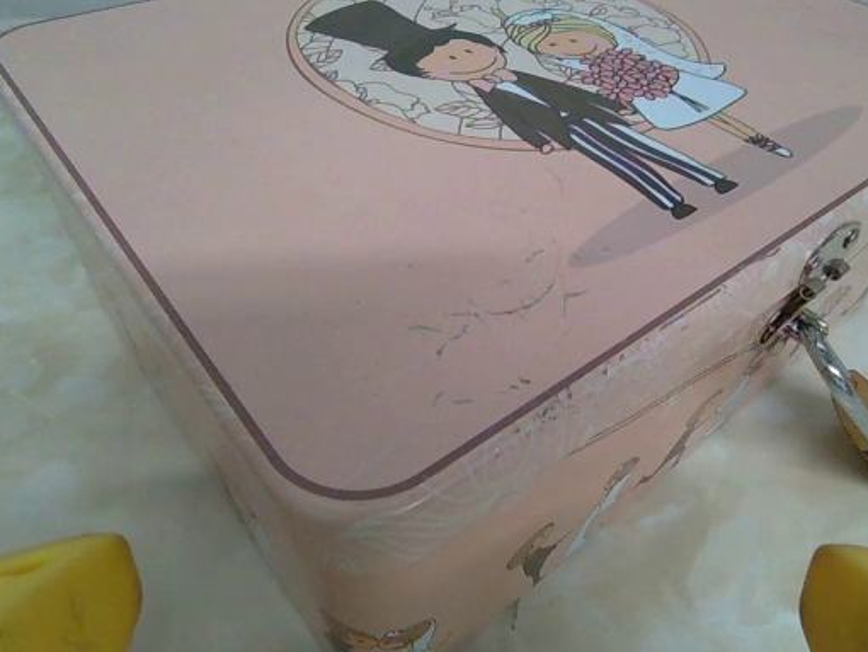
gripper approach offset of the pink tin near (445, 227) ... 5 cm
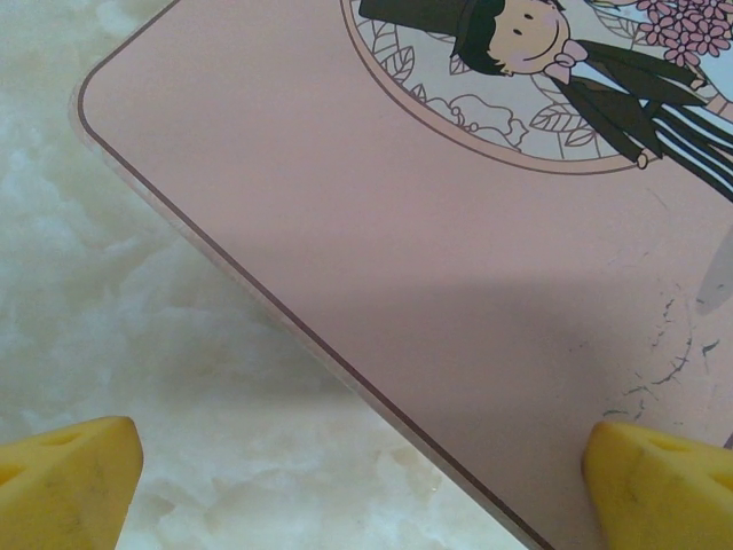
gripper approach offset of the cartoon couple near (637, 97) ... 5 cm
